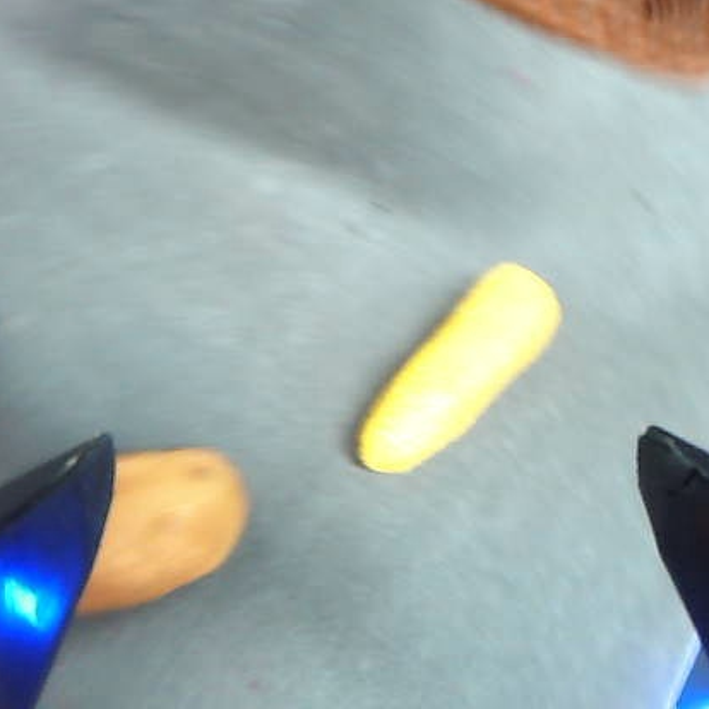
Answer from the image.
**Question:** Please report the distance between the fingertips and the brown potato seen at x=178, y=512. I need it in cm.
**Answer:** 19.8

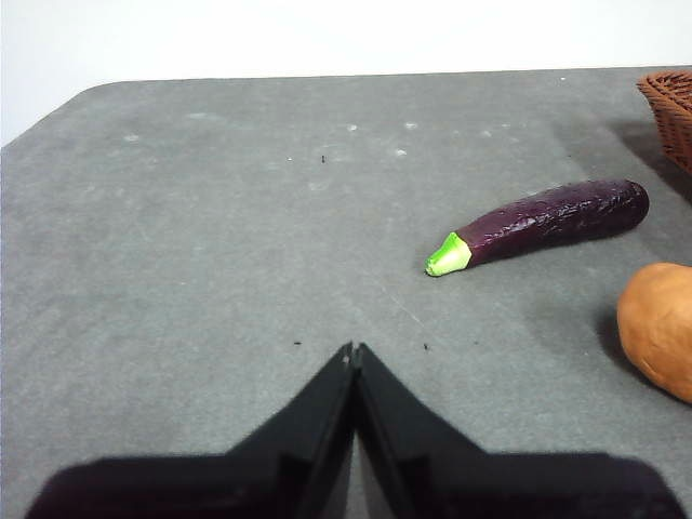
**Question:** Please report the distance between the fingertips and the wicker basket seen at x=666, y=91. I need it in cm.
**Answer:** 42.8

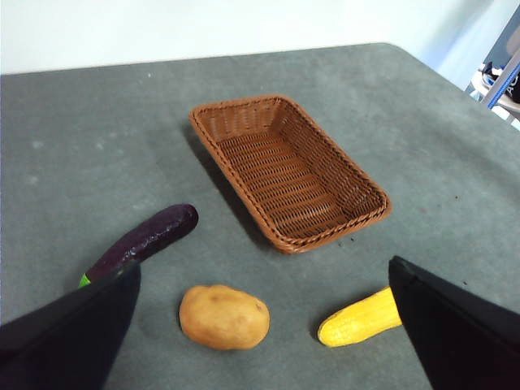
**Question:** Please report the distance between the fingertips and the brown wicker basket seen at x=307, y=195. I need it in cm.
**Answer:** 44.1

